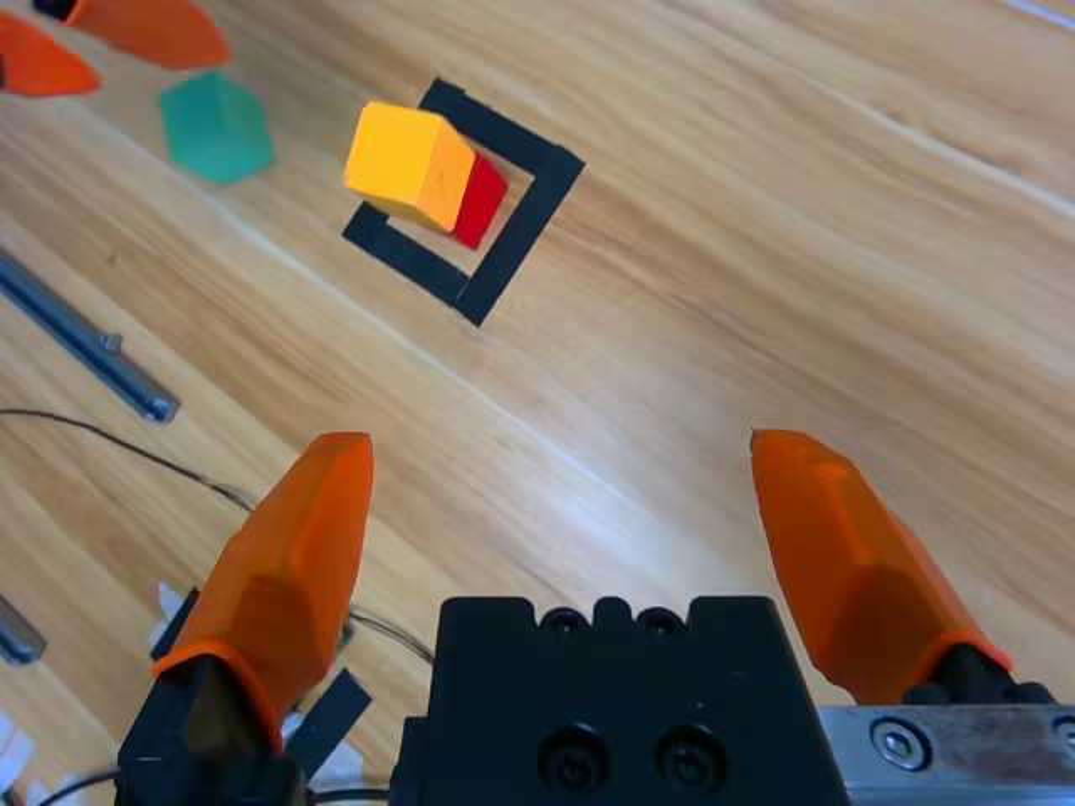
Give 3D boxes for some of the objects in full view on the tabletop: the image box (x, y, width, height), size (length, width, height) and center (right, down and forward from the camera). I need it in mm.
red cube: [454, 153, 53, 97]; [39, 7, 39]; [-27, -98, 336] mm
green cube: [160, 71, 114, 114]; [46, 43, 40]; [-180, -154, 379] mm

